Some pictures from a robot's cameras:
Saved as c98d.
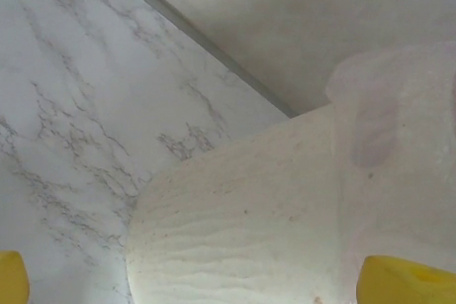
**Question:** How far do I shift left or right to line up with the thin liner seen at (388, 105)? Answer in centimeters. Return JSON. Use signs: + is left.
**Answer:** {"left_cm": -11.4}

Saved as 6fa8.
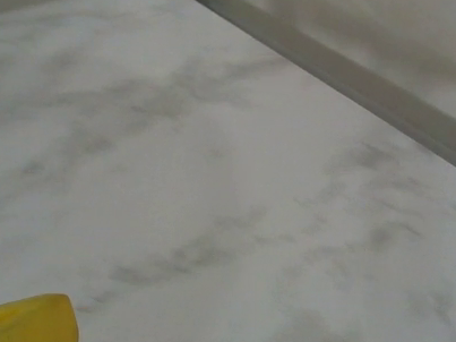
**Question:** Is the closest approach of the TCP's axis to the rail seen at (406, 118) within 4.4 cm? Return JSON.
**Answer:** {"value": false}

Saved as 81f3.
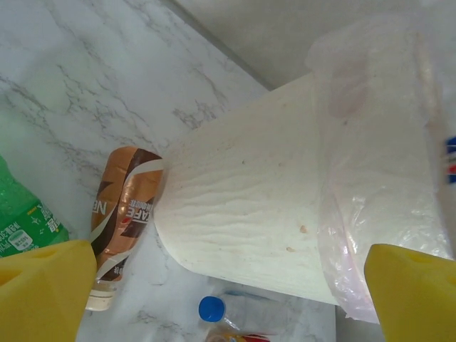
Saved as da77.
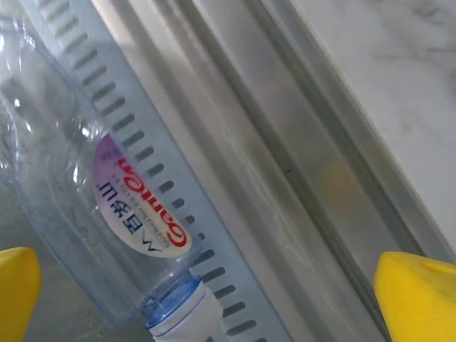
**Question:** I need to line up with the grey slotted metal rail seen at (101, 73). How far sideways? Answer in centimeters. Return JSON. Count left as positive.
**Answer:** {"left_cm": 6.2}

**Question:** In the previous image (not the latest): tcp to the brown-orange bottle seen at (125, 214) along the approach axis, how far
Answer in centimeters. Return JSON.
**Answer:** {"value_cm": 14.6}

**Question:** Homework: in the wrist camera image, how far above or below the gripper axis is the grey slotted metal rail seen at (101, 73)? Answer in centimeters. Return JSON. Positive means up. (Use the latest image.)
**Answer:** {"up_cm": 2.2}

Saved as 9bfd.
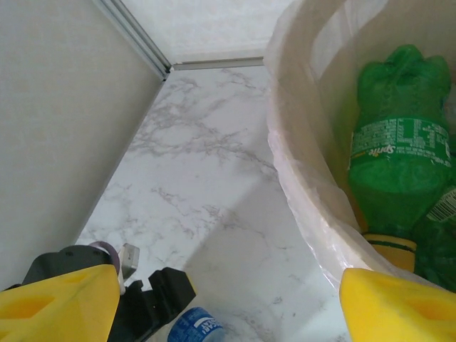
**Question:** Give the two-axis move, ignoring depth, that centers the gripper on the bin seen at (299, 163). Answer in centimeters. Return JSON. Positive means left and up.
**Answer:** {"left_cm": -2.9, "up_cm": 2.6}

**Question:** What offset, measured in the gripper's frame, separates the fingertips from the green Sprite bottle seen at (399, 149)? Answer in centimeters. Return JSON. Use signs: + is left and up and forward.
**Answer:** {"left_cm": -10.7, "up_cm": 1.2, "forward_cm": 9.8}

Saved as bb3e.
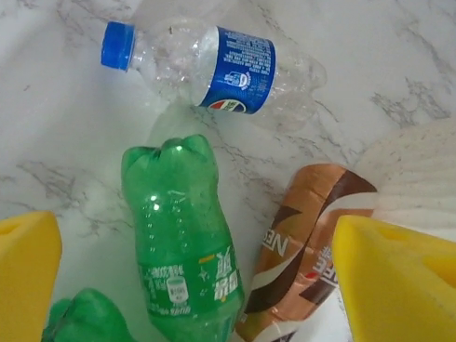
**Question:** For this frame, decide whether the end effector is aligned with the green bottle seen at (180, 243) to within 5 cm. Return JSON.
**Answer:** {"value": false}

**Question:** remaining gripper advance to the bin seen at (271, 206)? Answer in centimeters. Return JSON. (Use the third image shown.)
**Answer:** {"value_cm": 11.1}

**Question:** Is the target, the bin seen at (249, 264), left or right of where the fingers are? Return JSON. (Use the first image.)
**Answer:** {"value": "right"}

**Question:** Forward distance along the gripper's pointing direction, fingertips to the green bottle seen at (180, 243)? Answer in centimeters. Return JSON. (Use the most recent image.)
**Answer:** {"value_cm": 7.5}

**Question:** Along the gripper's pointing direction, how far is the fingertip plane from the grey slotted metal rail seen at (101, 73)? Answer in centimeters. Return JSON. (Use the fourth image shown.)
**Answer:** {"value_cm": 12.4}

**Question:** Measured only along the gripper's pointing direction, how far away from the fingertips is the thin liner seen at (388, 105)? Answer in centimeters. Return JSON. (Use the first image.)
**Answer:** {"value_cm": 14.4}

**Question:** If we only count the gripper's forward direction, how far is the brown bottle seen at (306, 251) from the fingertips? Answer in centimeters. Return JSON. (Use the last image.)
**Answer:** {"value_cm": 9.8}

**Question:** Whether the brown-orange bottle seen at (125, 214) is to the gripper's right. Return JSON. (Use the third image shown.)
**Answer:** {"value": false}

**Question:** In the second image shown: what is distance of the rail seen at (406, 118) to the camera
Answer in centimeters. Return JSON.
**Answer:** {"value_cm": 34.6}

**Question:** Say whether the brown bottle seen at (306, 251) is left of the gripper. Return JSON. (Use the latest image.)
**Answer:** {"value": false}

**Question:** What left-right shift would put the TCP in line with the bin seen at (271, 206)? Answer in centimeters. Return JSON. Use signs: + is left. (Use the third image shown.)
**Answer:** {"left_cm": -3.2}

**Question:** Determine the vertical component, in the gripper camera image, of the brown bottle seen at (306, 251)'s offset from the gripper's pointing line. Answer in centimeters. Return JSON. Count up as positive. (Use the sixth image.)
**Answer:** {"up_cm": -12.1}

